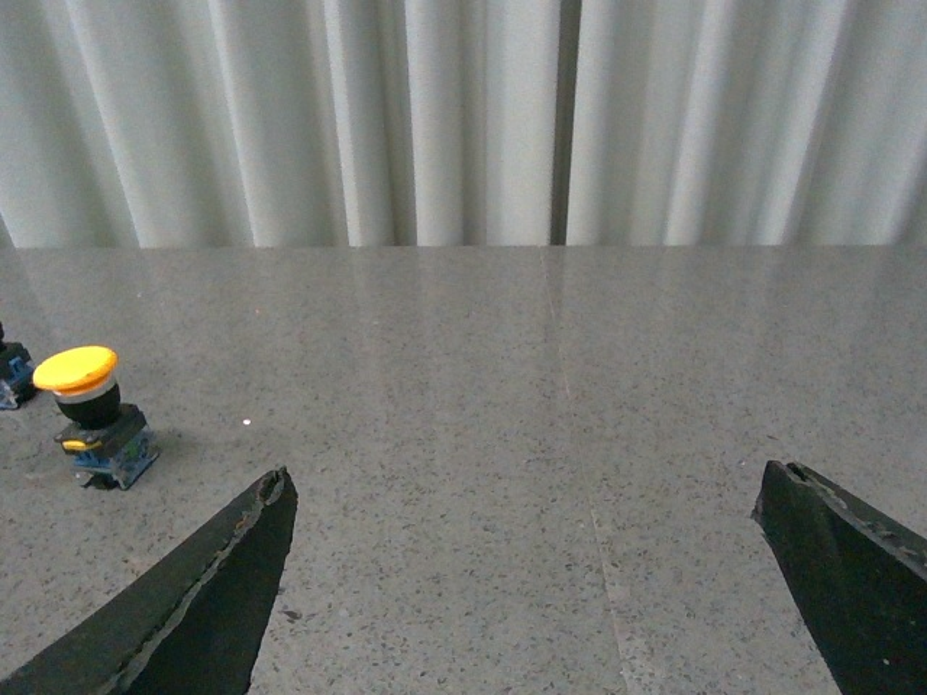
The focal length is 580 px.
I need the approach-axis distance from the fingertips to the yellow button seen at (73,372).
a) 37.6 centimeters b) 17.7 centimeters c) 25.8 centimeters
b
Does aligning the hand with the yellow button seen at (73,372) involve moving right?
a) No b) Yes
a
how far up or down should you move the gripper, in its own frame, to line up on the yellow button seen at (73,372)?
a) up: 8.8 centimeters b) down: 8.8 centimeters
b
